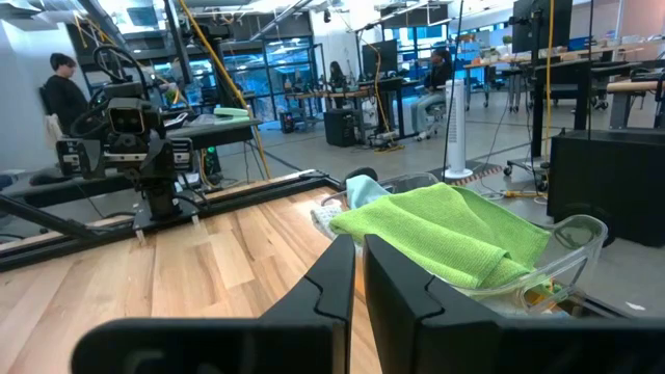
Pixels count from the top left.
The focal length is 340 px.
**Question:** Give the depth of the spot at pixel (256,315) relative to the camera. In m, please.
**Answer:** 0.396 m

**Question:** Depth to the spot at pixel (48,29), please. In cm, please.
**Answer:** 492.8 cm

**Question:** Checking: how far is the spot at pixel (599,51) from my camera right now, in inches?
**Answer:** 122.1 in

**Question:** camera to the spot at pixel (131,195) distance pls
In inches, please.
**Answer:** 41.8 in

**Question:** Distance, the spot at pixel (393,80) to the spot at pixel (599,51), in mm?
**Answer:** 2547 mm

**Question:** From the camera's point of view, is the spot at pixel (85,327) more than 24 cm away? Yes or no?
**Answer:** yes

